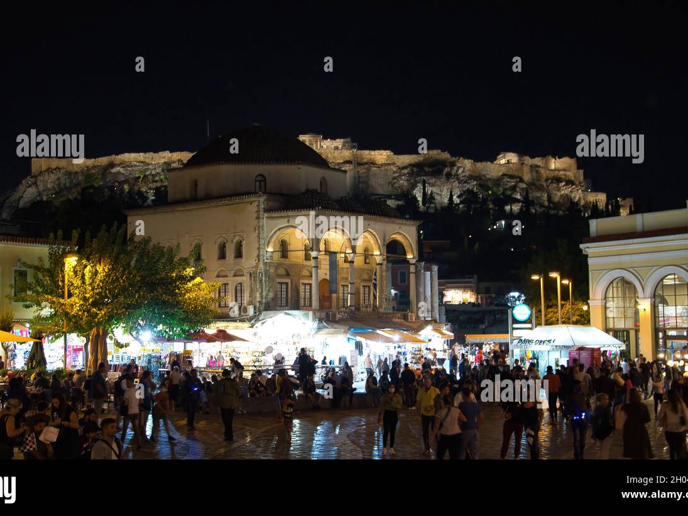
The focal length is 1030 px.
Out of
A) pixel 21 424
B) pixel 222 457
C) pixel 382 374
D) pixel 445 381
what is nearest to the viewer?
pixel 21 424

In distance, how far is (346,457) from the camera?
17.6 m

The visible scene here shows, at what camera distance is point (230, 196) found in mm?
52704

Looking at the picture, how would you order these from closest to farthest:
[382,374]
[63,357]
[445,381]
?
[445,381], [382,374], [63,357]

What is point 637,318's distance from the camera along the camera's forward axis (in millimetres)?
43210

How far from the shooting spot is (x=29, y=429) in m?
14.1

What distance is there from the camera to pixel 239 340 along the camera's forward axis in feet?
125

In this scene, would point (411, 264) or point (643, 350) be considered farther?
point (411, 264)

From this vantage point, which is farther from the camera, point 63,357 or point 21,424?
point 63,357

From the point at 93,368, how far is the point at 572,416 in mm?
20193

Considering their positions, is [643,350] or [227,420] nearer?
[227,420]

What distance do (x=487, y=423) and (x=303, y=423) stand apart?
4314mm

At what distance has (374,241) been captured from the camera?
55.4 meters

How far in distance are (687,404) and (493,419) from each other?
10080 millimetres

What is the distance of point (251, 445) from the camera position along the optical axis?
1945 centimetres

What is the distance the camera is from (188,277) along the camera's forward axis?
134 feet

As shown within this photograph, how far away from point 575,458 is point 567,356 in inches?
708

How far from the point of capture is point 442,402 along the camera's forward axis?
58.9 feet

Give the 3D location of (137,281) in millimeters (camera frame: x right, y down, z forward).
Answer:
(-7523, 872, 37615)

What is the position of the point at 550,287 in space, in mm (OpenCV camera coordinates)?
(13361, 1915, 67198)

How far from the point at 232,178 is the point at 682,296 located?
2403 cm

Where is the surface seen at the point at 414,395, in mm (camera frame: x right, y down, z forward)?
(2035, 3945, 29657)
